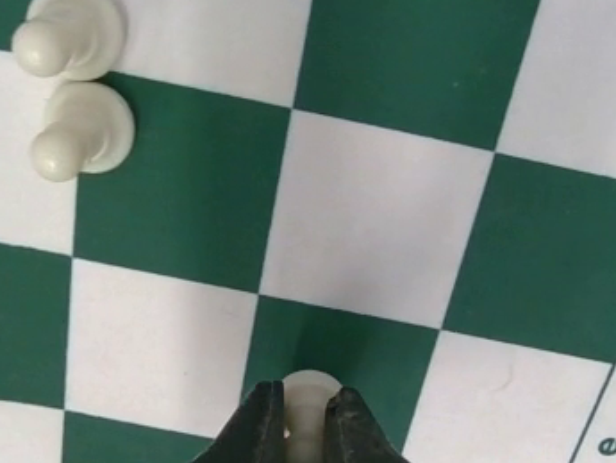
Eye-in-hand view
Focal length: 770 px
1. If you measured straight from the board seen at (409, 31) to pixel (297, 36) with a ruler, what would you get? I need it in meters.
approx 0.019 metres
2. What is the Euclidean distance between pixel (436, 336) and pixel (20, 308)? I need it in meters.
I get 0.085 metres.
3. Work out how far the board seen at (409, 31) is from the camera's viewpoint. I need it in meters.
Approximately 0.134 metres.
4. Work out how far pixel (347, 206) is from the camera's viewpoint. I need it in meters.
0.146 metres, roughly.
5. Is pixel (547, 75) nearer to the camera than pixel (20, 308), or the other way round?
Pixel (547, 75) is in front.
